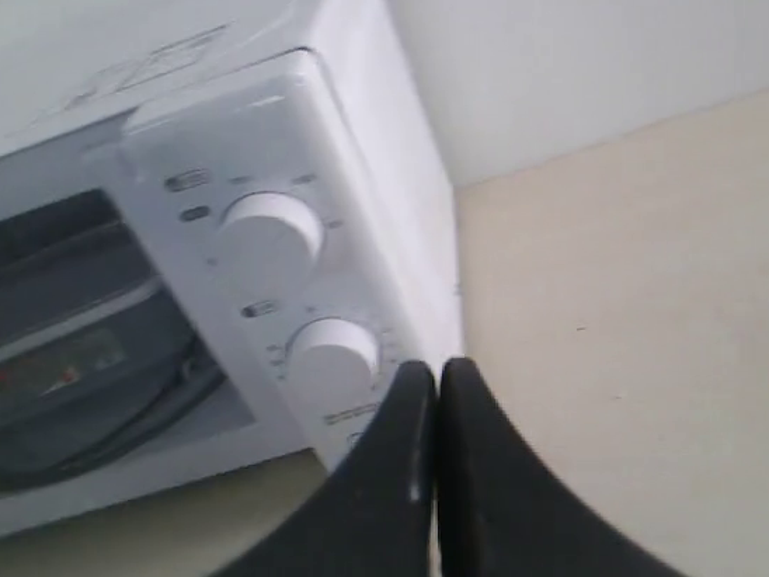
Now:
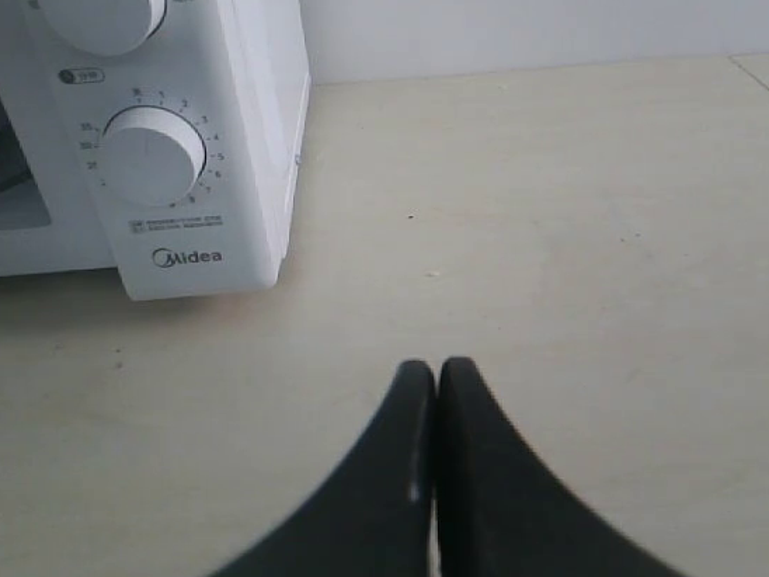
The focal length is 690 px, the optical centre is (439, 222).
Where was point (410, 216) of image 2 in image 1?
[578, 330]
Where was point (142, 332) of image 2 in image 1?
hidden
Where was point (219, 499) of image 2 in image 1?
out of view
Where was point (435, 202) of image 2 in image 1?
[600, 308]
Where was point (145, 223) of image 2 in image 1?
[336, 416]
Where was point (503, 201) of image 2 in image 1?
[671, 294]
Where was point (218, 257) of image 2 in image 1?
hidden
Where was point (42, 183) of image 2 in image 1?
[243, 394]
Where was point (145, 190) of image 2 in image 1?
[333, 394]
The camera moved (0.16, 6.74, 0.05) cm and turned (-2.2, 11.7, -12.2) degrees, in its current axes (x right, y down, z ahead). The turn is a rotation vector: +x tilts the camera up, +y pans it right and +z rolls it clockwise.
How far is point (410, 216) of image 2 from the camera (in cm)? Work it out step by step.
In image 1: (578, 330)
Lens distortion: small
With the camera's turn undone = (578, 330) rotated by (2.2, -11.7, 12.2) degrees = (413, 313)
Shift in y = 313 - 216 = 97 px
Pixels from centre = 313 - 222 = 91 px
Depth = (focal length * move down - pixels from centre * move ahead) / shift = (690 * 6.74 - 91 * 0.05) / 97 = (4650.6 - 4.55) / 97 = 4646.05 / 97 = 47.9 cm
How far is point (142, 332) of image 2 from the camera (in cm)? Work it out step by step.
In image 1: hidden, so can't triangulate
Estimated depth ≈ 39.4 cm
